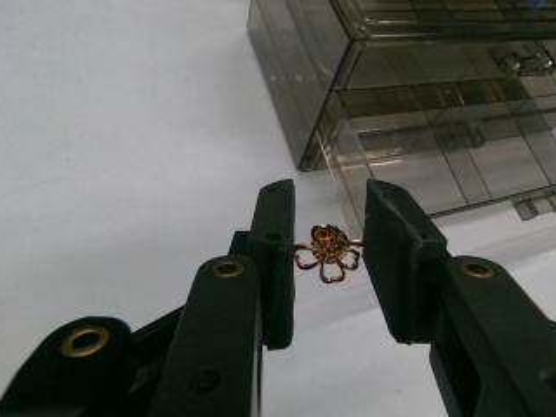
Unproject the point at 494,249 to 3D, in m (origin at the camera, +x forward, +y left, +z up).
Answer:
(0.242, -0.145, -0.027)

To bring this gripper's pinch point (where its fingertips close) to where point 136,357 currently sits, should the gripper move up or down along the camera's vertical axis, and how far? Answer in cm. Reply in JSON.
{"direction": "down", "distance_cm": 1.8}

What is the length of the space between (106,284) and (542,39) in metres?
0.261

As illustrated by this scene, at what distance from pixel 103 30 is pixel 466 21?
0.774ft

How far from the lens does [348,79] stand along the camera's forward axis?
17.8 cm

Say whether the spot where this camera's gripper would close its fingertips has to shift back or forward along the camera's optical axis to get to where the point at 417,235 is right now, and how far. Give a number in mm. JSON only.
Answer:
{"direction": "back", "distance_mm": 34}

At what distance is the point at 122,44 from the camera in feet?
0.881

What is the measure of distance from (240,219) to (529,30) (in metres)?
0.185

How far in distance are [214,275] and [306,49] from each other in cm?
16.4

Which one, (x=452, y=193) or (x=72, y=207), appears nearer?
(x=72, y=207)

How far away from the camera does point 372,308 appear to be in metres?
0.212

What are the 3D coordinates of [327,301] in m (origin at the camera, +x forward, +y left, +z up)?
(0.210, -0.028, -0.052)

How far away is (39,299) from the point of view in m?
0.188

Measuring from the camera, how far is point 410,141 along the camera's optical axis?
0.245m

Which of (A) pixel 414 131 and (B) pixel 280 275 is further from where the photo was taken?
(A) pixel 414 131

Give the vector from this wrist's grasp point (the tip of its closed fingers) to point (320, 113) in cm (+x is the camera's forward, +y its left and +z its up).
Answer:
(8.6, -0.5, 5.8)

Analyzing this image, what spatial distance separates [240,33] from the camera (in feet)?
0.965

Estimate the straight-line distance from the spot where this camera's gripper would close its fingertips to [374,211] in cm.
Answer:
1.6

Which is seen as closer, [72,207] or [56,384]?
[56,384]

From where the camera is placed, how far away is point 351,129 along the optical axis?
0.188 metres

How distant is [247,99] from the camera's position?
0.266m

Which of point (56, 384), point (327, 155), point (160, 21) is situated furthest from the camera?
point (160, 21)

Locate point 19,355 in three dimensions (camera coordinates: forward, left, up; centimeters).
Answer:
(17.7, 11.6, -6.6)

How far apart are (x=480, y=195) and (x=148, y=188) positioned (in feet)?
0.729

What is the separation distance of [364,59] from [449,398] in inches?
5.67

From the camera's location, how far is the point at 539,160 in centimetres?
28.4

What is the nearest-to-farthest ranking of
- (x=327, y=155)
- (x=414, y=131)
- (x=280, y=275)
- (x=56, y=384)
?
(x=56, y=384)
(x=280, y=275)
(x=327, y=155)
(x=414, y=131)
